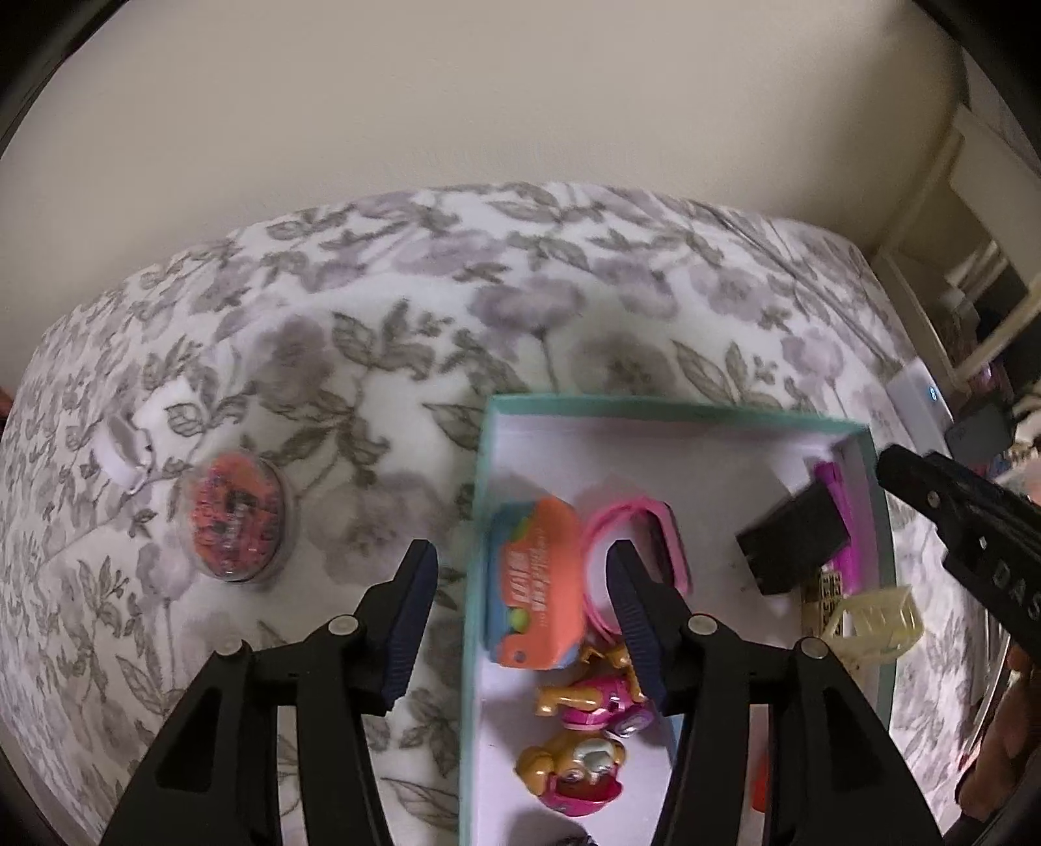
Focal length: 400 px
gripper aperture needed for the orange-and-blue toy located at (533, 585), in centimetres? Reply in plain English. A gripper closing on the orange-and-blue toy located at (533, 585) needs an opening of about 3.9 centimetres.
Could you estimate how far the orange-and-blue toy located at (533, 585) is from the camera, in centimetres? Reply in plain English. Relative to the camera, the orange-and-blue toy located at (533, 585) sits at a depth of 14.8 centimetres.
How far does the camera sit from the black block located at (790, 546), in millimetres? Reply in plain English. The black block located at (790, 546) is at a depth of 151 millimetres.
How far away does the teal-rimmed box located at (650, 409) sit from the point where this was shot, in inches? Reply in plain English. In this image, the depth of the teal-rimmed box located at (650, 409) is roughly 7.2 inches.
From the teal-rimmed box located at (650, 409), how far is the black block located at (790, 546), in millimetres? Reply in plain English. The 3D distance between the teal-rimmed box located at (650, 409) and the black block located at (790, 546) comes to 96 millimetres.
